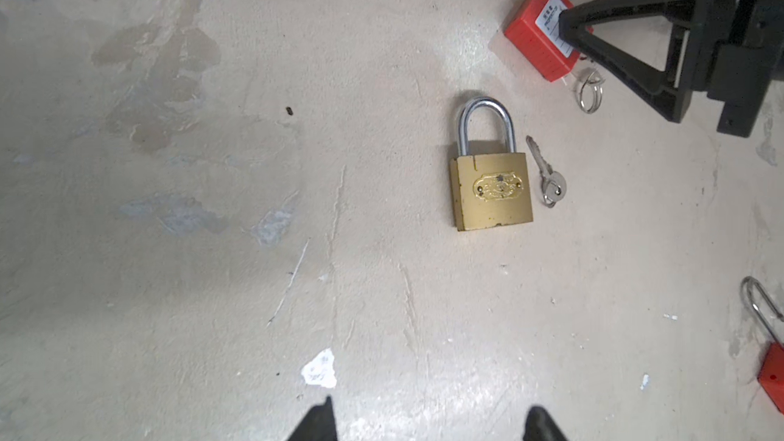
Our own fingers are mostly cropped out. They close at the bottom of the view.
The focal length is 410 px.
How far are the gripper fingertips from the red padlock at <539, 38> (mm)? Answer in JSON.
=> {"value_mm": 221}
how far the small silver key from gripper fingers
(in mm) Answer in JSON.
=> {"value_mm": 199}
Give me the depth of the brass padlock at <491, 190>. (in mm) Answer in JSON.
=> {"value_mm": 230}
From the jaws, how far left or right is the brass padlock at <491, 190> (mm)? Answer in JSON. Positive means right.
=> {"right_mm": 37}
